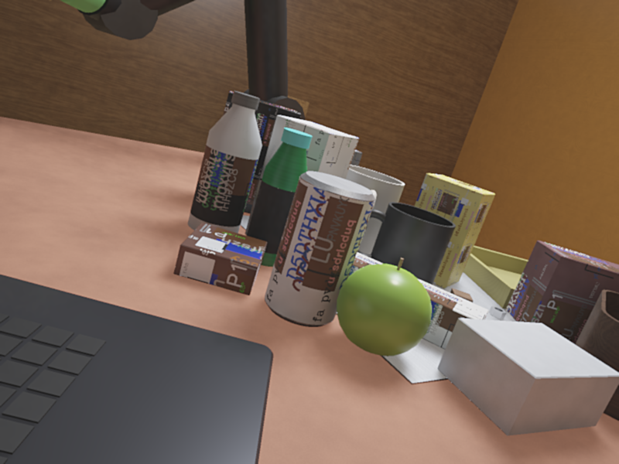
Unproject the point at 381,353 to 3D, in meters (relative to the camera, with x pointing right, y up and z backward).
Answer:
(0.056, -0.094, -0.369)

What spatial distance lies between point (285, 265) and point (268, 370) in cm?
11.0

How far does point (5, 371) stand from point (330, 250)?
0.749ft

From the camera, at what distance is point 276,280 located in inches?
15.85

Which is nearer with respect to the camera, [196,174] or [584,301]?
[584,301]

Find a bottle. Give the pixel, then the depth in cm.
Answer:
[278,192], 48.1 cm

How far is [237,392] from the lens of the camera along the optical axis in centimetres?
27.3

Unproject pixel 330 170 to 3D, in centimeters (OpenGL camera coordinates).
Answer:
(2.4, 7.2, -55.5)

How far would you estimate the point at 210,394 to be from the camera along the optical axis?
26.5cm

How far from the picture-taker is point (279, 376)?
1.059 feet

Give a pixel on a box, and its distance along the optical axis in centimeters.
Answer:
[220, 258], 41.9 centimeters

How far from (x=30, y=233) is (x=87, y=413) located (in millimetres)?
252

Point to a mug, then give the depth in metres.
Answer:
[412, 240], 0.516 metres

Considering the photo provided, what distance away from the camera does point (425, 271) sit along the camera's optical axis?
0.528 m

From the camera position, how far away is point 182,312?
36.5 cm

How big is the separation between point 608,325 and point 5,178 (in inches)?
24.63

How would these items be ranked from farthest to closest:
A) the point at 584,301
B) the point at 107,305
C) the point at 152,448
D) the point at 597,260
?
1. the point at 597,260
2. the point at 584,301
3. the point at 107,305
4. the point at 152,448

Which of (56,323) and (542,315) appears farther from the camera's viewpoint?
(542,315)

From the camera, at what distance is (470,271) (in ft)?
2.308

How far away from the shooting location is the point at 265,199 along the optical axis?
487 mm
